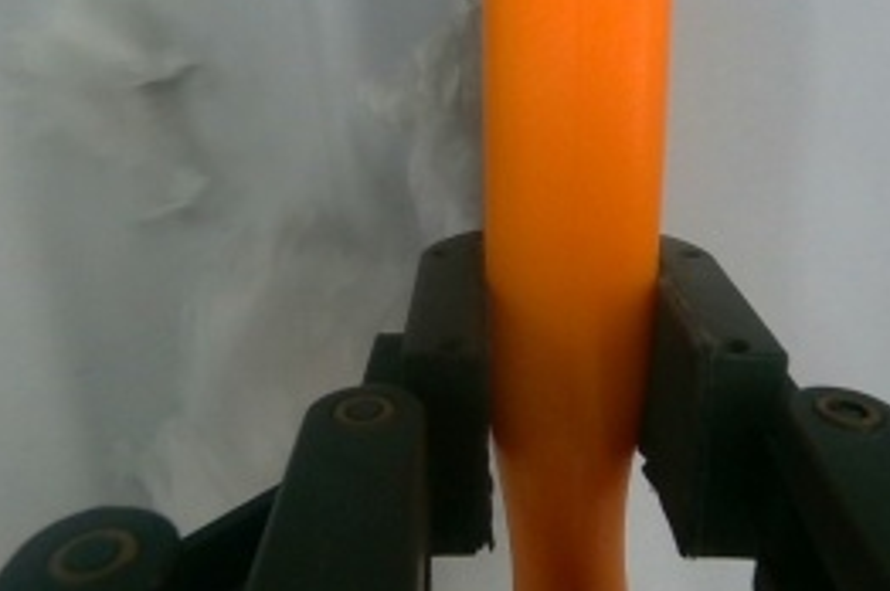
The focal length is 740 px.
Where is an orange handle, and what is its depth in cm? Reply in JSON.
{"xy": [575, 188], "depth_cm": 8.5}
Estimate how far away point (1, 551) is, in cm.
15.6
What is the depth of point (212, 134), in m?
0.15
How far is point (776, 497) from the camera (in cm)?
7.4
